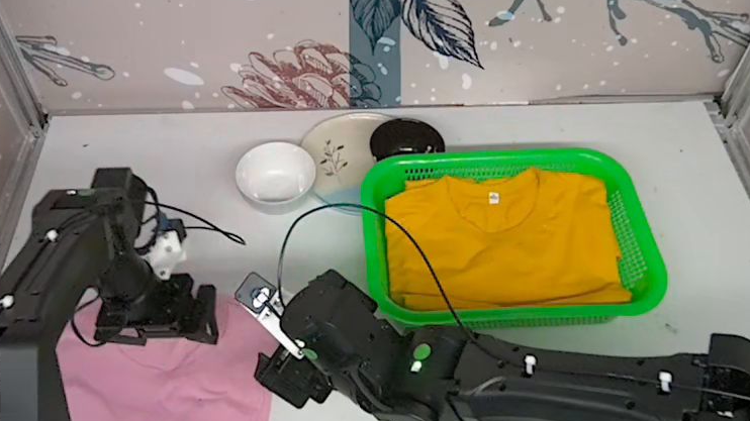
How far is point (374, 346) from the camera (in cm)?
62.0
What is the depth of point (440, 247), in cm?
101.9
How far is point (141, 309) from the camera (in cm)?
77.9
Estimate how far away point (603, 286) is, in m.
0.964
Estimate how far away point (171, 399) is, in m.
0.905
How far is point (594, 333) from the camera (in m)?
0.966
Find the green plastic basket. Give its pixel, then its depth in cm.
(643, 272), 94.7 cm
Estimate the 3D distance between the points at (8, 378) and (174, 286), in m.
0.346
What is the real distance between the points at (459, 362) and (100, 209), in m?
0.342
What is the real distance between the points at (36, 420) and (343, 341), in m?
0.238
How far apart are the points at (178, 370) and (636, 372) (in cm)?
59.6
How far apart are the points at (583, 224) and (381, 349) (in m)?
0.513
